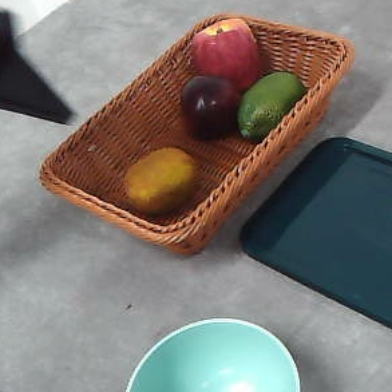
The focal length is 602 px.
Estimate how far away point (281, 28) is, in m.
0.621
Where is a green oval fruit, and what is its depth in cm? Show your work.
Location: (269, 104)
Opposite edges: (239, 130), (294, 75)
Apparent span = √((294 - 239)² + (130 - 75)²) = 78 px
True span ≈ 7.3 cm
Distance = focal length · true span / apparent span = 602 · 7.3 / 78 = 56.3 cm
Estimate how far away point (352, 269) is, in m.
0.497
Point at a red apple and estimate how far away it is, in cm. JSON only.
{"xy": [226, 48], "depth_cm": 60.3}
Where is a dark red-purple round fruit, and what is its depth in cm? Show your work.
Location: (210, 104)
Opposite edges: (210, 77), (210, 138)
Apparent span = 138 - 77 = 61 px
True span ≈ 5.8 cm
Distance = focal length · true span / apparent span = 602 · 5.8 / 61 = 57.2 cm
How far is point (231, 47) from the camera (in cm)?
60.3
